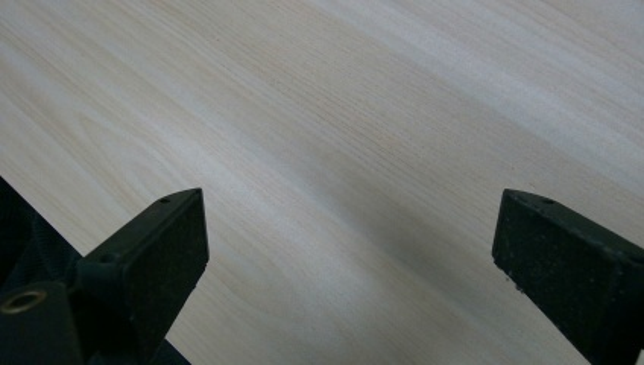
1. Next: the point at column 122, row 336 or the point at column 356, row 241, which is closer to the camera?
the point at column 122, row 336
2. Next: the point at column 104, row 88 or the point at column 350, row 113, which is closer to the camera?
the point at column 350, row 113
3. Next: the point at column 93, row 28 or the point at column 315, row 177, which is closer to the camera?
the point at column 315, row 177
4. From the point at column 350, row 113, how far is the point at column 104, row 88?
about 14.4 centimetres
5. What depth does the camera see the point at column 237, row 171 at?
about 16.8 centimetres
